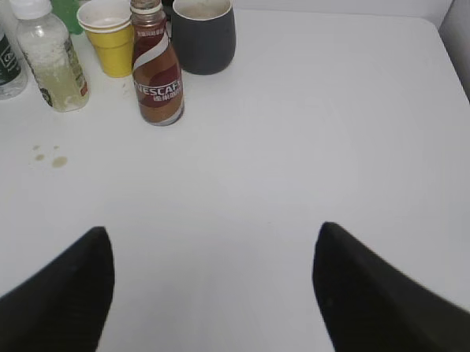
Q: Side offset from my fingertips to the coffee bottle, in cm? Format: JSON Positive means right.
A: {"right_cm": -5.7}
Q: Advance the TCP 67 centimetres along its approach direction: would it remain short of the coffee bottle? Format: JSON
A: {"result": false}
